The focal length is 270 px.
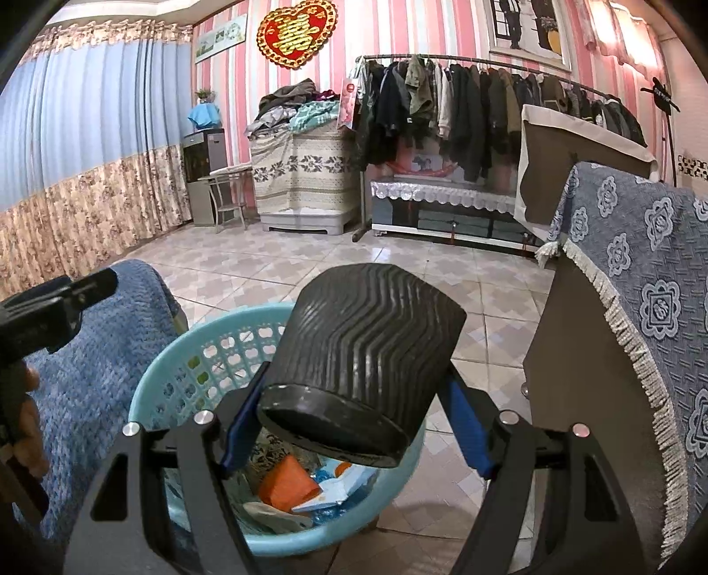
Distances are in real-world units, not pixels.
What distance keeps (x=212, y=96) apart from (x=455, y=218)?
2.75 m

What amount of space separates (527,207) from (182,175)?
3.17 metres

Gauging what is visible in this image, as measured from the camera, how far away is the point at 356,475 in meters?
0.27

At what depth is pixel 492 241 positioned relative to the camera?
1.68 m

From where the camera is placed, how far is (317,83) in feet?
5.99

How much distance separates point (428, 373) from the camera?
0.292 feet

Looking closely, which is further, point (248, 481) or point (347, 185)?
point (347, 185)

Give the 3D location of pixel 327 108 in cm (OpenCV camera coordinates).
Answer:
(-18.9, -125.8, 157.2)

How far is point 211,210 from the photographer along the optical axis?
2.44 m

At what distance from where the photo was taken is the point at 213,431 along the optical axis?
6.5cm

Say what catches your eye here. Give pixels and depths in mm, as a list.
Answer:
- orange wrapper [288,482]: 279 mm
- basket [177,381]: 226 mm
- black ribbed container [367,354]: 84 mm

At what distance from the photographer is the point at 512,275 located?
1411mm

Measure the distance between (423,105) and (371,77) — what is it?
382mm

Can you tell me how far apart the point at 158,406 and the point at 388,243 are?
1.74 m

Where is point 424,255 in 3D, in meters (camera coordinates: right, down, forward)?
(0.431, -0.214, 1.648)

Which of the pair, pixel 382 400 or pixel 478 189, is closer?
pixel 382 400

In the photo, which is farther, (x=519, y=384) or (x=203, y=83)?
(x=203, y=83)

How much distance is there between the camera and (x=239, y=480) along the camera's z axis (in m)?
0.27
